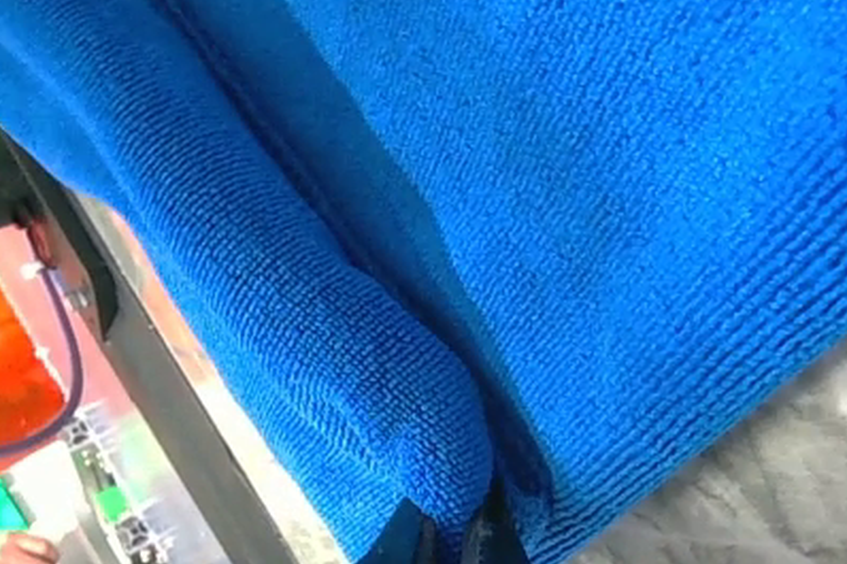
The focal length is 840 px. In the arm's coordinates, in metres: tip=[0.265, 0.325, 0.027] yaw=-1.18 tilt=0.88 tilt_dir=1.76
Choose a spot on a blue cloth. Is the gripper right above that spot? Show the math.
Blue cloth: at (505, 184)
Going straight down, the gripper lands at: (471, 493)
Gap right in the image ≈ 0.004 m
Gap up in the image ≈ 0.061 m
Image right, in the arm's axes = (cos(yaw), sin(yaw)) = (cos(-1.18), sin(-1.18)) = (0.381, -0.925)
Image up, in the arm's axes = (-sin(yaw), cos(yaw)) = (0.925, 0.381)
Move = gap right * image right + gap up * image up = 0.004 * (0.381, -0.925) + 0.061 * (0.925, 0.381) = (0.058, 0.020) m
New position = tip + move = (0.265, 0.325) + (0.058, 0.020) = (0.323, 0.345) m
Distance to move = sqrt(0.058^2 + 0.020^2) = 0.061 m
Lined up (within 0.02 m)? 0.061 >= 0.02, so no
